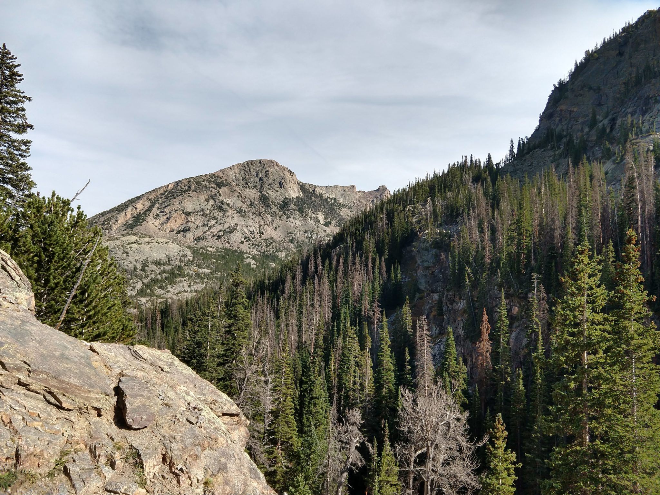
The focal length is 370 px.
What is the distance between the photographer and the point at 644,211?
206 feet

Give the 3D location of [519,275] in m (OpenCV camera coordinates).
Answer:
(35.86, 5.33, 70.31)

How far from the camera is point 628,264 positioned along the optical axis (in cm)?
1911

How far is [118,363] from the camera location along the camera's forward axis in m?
15.0

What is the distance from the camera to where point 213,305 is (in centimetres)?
4122

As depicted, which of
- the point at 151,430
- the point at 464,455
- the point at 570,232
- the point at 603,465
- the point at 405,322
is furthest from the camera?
the point at 405,322

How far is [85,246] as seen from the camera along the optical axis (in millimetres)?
21188

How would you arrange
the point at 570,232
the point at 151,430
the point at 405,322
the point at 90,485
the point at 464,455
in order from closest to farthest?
the point at 90,485 → the point at 151,430 → the point at 464,455 → the point at 570,232 → the point at 405,322

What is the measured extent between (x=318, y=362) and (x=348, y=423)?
26.3 meters

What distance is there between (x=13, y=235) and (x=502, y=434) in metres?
32.7

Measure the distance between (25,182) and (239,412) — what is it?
21058 mm

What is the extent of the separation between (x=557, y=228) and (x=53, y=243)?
72.2m

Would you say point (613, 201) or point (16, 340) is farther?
point (613, 201)

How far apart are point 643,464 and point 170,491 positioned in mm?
18856

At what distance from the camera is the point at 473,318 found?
241 ft

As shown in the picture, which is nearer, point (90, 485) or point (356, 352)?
point (90, 485)

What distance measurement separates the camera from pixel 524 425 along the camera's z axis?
4241cm

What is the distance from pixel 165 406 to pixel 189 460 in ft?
7.28

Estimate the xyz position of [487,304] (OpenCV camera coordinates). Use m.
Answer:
(30.61, 11.12, 72.31)

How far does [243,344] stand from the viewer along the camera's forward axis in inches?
1439

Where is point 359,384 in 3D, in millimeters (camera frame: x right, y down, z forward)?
(4191, 19752, 53438)

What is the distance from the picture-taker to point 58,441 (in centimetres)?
1112
